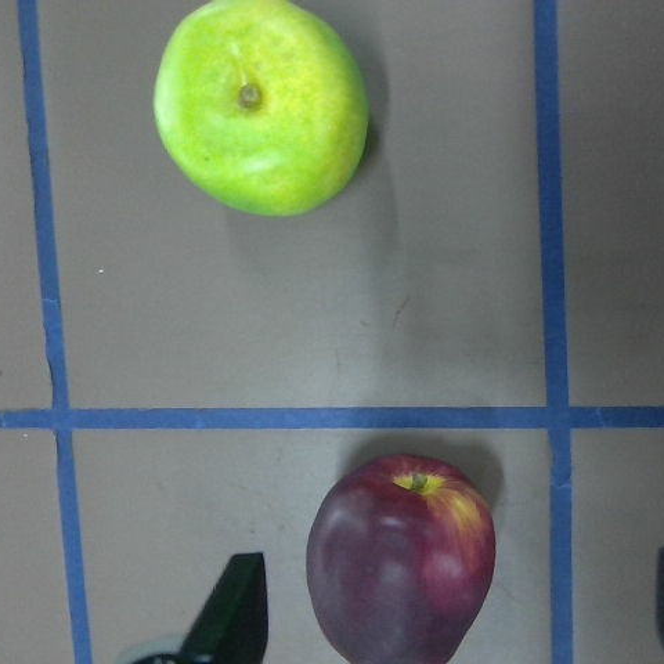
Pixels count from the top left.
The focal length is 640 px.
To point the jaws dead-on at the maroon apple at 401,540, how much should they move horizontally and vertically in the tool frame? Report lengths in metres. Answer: 0.015 m to the left, 0.027 m down.
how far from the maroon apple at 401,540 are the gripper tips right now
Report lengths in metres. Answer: 0.081 m.
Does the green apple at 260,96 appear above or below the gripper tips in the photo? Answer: Above.
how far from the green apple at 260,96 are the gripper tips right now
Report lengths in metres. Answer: 0.169 m.
